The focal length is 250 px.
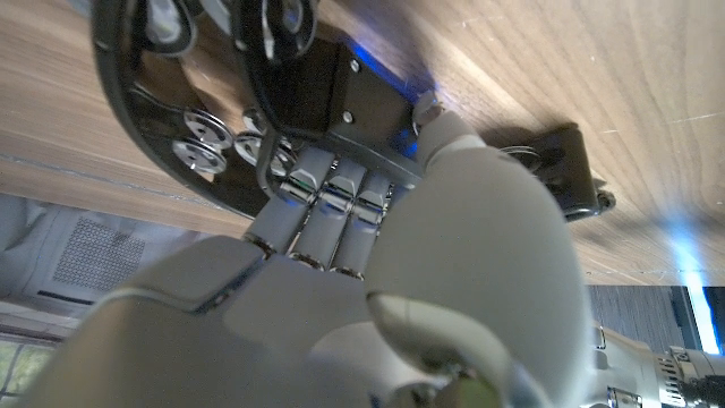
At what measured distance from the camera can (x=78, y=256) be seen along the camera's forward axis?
47.6cm

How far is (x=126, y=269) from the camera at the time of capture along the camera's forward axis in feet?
1.685

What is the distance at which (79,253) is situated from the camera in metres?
0.477

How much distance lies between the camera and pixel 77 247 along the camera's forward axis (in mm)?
476

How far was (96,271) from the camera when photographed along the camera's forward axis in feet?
1.598

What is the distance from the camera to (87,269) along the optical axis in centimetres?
48.1

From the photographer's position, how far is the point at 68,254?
46.9 centimetres
